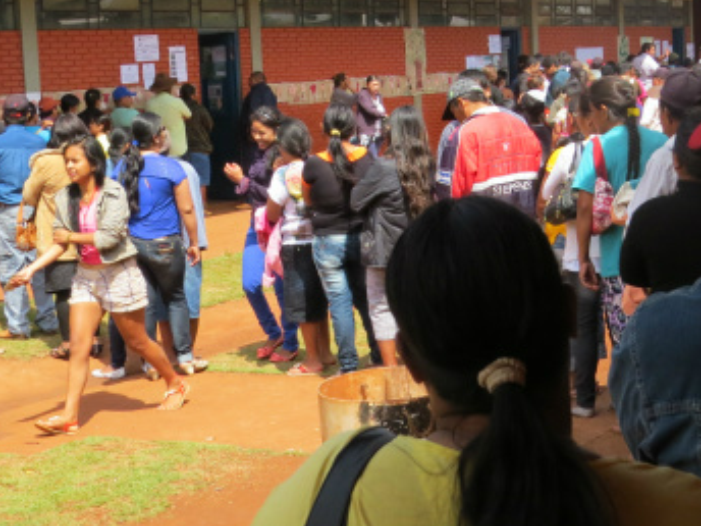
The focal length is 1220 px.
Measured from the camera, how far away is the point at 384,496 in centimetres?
150

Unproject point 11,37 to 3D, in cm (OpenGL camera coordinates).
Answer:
(-417, 278, -1516)

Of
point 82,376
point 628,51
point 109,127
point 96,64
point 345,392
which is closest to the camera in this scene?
point 345,392

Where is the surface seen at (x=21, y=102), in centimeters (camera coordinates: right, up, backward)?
(-310, 152, -1167)

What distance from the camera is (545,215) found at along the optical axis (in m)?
6.96

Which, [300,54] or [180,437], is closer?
[180,437]

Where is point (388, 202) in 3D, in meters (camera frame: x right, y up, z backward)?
(0.24, 0.38, -7.70)

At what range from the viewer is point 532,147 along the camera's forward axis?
7809mm

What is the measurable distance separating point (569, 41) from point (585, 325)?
19.7 meters

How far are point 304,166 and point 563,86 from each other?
18.1 feet

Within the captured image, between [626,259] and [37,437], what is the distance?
16.1 ft

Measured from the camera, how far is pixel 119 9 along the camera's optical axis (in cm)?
1645

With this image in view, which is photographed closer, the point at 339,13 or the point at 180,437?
the point at 180,437

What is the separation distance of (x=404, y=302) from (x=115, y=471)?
5568mm

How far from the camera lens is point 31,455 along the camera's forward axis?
24.3ft

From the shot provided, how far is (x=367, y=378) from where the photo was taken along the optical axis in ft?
13.3

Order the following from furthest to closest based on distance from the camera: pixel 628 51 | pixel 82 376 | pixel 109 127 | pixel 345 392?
pixel 628 51
pixel 109 127
pixel 82 376
pixel 345 392

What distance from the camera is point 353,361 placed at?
8330mm

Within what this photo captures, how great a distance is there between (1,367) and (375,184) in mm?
3952

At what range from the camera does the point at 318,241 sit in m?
8.08

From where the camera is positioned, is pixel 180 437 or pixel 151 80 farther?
pixel 151 80

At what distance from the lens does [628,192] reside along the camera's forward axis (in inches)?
232

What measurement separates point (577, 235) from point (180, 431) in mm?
2929
